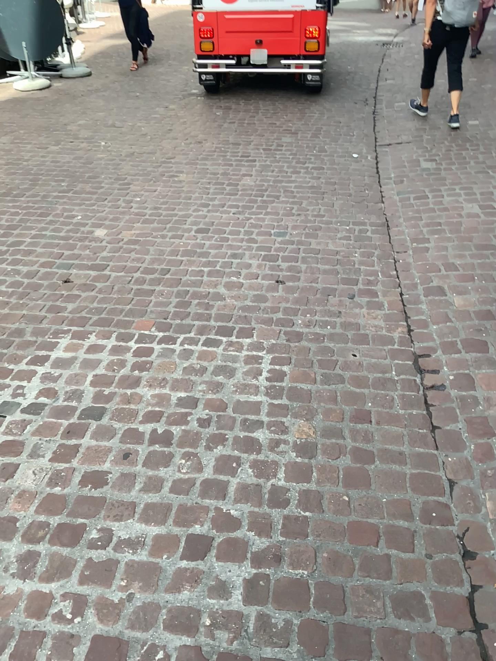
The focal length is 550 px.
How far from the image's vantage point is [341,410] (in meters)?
2.12

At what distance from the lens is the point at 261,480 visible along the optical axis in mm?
1843

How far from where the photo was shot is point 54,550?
1.64 meters

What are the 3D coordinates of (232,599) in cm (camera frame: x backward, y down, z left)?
(-149, 75, 4)

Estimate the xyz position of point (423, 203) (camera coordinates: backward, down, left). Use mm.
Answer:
(-3852, -837, -1239)

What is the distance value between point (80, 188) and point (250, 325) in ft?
7.82

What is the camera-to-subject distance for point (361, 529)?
1664mm

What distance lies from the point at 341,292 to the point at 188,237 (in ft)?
3.70

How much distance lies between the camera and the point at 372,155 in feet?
15.8

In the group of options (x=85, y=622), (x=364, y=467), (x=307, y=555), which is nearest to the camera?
(x=85, y=622)

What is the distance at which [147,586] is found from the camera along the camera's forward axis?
5.03 ft

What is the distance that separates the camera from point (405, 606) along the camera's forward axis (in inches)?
57.4

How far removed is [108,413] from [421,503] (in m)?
1.19

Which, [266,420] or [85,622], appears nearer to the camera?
[85,622]

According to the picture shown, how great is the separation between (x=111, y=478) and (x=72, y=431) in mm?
304

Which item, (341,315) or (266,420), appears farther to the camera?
(341,315)

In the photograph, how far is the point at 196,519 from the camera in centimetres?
172

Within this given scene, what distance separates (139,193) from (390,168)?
2.05 m

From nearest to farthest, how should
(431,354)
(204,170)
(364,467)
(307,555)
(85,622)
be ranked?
(85,622) → (307,555) → (364,467) → (431,354) → (204,170)

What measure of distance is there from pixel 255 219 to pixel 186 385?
175cm

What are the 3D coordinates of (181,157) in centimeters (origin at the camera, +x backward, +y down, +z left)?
(-490, -148, 59)

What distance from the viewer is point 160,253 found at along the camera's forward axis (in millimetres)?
3330

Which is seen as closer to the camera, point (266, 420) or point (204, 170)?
point (266, 420)
